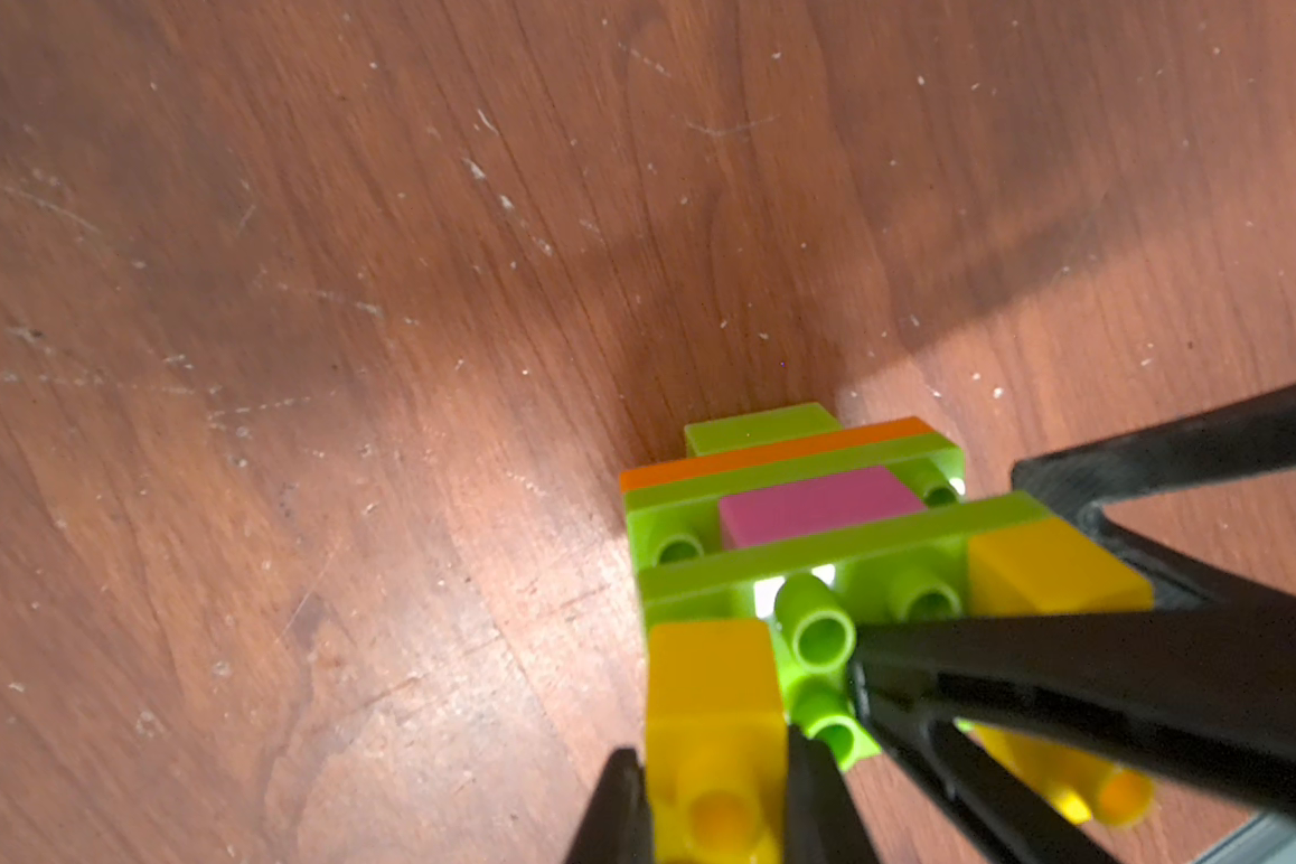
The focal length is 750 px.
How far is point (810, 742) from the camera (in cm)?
7.8
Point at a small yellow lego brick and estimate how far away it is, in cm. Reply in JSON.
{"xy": [1040, 569], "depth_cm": 10.6}
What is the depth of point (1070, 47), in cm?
17.9
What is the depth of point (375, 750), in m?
0.170
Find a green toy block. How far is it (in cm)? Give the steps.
Location: (778, 424)
Edges: (686, 441), (832, 415)
Span in pixels = sqrt((832 - 686)^2 + (441 - 415)^2) = 148 px
True span ≈ 3.3 cm
Depth = focal length * true span / span in pixels = 750 * 3.3 / 148 = 16.7 cm
